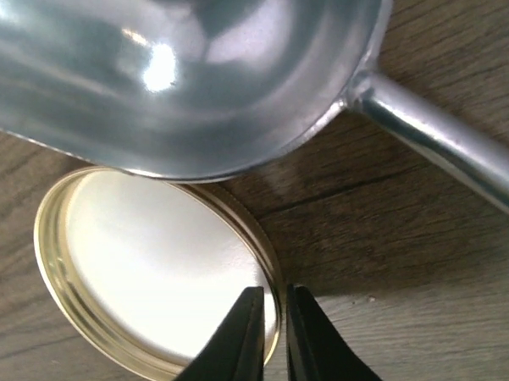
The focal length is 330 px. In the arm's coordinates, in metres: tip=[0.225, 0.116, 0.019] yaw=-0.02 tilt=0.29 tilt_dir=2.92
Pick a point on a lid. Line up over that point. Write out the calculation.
Lid: pixel (147, 260)
Where the gripper would land: (279, 296)
Error right in the image ≈ -0.048 m
Error up in the image ≈ 0.002 m
Image right, in the arm's axes = (cos(yaw), sin(yaw)) = (cos(-0.02), sin(-0.02)) = (1.000, -0.020)
Image up, in the arm's axes = (-sin(yaw), cos(yaw)) = (0.020, 1.000)
Move = error right × image right + error up × image up = -0.048 × (1.000, -0.020) + 0.002 × (0.020, 1.000) = (-0.048, 0.003) m
New position = tip + move = (0.225, 0.116) + (-0.048, 0.003) = (0.177, 0.119) m
Length of the move = √((-0.048)² + 0.003²) = 0.048 m
Lined up to begin with (within 0.02 m)? 0.048 ≥ 0.02, so no
